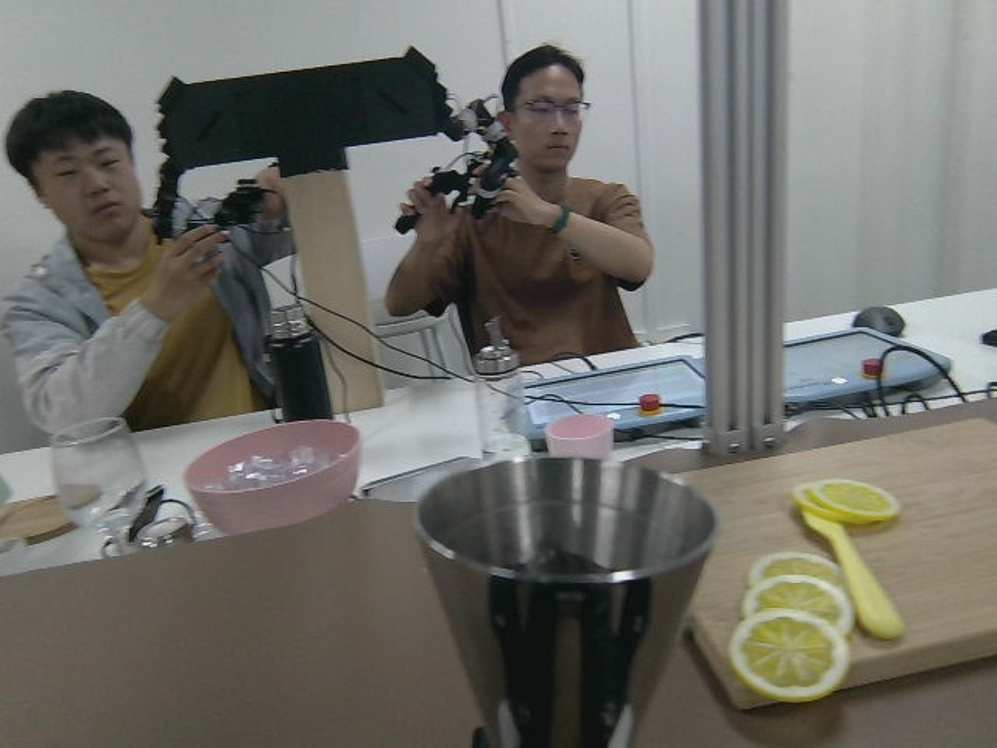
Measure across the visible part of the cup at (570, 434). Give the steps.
Actual span ≈ 7.5 cm
Edge pixels: (545, 433), (612, 438)
Span in the image = √((612 − 545)² + (438 − 433)²) = 67 px
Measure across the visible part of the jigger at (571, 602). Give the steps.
Actual span ≈ 4.7 cm
Edge pixels: (441, 602), (687, 602)
Span in the image = 687 − 441 = 246 px
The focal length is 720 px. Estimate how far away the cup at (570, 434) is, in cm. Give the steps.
Depth = focal length × actual span / span in the image = 720 × 7.5 / 67 = 80.6 cm
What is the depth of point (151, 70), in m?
2.206
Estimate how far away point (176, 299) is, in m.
1.137
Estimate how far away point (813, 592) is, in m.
0.415
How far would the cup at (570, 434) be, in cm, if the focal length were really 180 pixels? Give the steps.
Depth = focal length × actual span / span in the image = 180 × 7.5 / 67 = 20.1 cm
